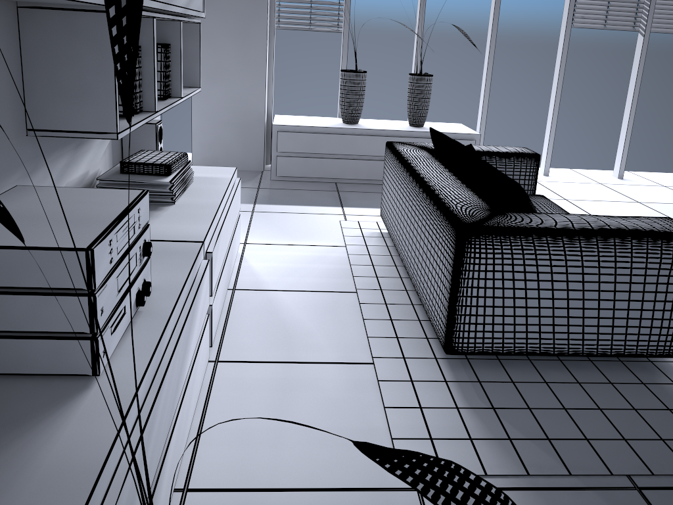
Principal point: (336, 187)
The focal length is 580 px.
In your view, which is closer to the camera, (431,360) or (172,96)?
(431,360)

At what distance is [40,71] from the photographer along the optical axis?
69.8 inches

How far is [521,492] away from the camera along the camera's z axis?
1.53 metres

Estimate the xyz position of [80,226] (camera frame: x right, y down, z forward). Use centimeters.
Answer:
(-53, 8, 120)

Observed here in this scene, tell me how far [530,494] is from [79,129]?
1678mm

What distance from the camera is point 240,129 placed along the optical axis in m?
4.83

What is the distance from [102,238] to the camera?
1.14 meters

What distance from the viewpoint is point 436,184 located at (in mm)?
2488

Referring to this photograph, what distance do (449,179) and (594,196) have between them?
8.73 feet

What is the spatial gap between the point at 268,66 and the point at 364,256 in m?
2.45

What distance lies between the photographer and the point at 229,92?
4751mm

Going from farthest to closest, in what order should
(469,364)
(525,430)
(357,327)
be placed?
1. (357,327)
2. (469,364)
3. (525,430)

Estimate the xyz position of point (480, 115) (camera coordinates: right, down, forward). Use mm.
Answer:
(1304, -656, 5234)

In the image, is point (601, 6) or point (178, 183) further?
point (601, 6)

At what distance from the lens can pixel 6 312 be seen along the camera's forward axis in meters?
1.10

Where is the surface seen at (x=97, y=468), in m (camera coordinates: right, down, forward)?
(-0.38, 0.45, 0.92)

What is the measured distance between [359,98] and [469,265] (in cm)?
293

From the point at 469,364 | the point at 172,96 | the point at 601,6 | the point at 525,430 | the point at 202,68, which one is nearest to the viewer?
the point at 525,430

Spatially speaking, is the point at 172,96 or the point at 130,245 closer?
the point at 130,245

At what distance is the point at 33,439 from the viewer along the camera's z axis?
3.21 feet

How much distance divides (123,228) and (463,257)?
3.74ft

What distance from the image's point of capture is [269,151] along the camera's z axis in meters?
5.17

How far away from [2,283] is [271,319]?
139cm
